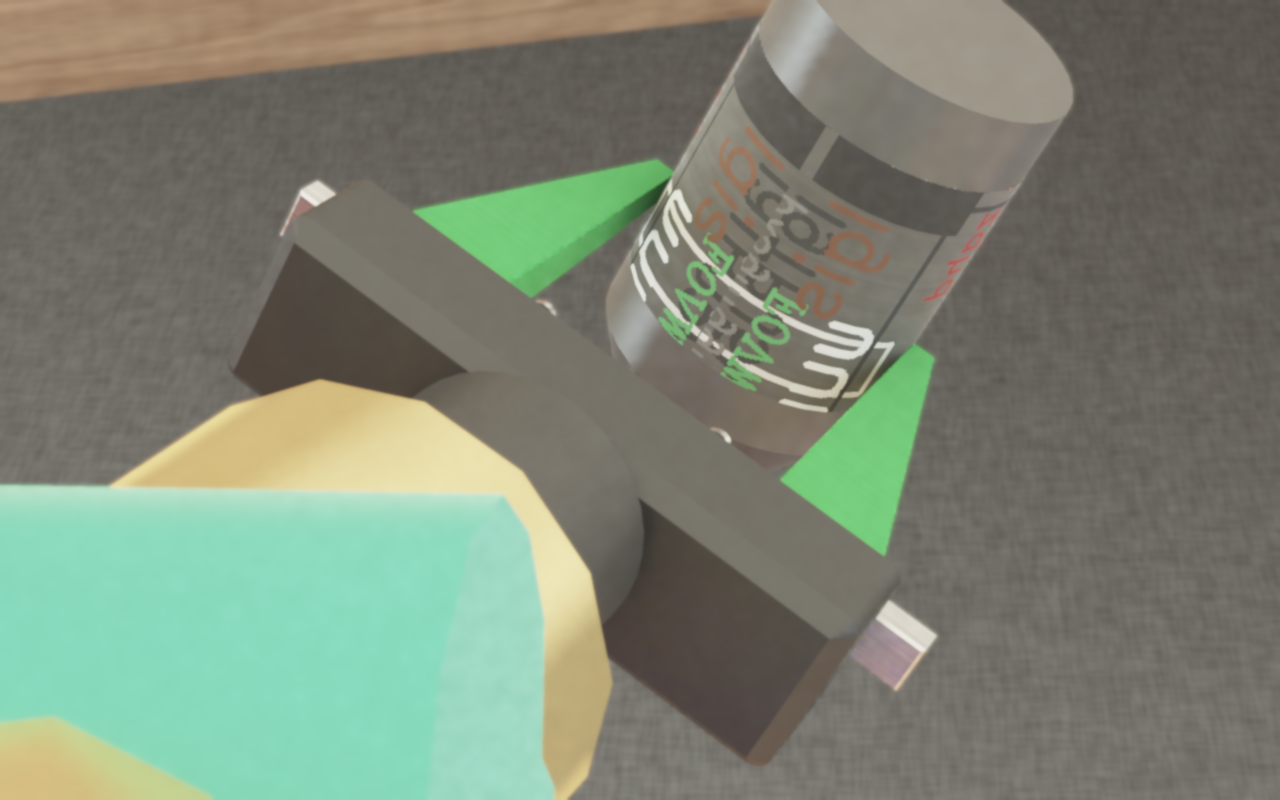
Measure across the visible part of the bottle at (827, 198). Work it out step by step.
True size ≈ 5.3 cm
Endpoints: (705, 117), (955, 282)
Size in the image = sqrt((955 - 705)^2 + (282 - 117)^2) = 300 px
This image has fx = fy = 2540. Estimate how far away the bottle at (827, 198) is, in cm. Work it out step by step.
Distance from the camera = focal length * true size / size in the image = 2540 * 5.3 / 300 = 44.9 cm
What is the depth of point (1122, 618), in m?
2.23
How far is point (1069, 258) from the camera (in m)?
2.71
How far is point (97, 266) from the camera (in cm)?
280.3
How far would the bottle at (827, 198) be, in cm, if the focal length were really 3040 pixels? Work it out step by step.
Distance from the camera = focal length * true size / size in the image = 3040 * 5.3 / 300 = 53.7 cm
